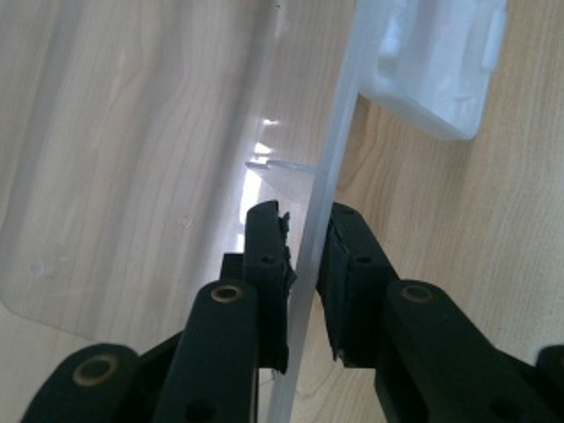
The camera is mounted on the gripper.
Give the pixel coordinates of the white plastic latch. (437,60)
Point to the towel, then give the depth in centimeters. This photo doesn't show any towel.
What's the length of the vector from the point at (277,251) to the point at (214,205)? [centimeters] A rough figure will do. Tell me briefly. Measured in 3D, the distance from the point at (277,251) to the point at (214,205) is 12 centimeters.
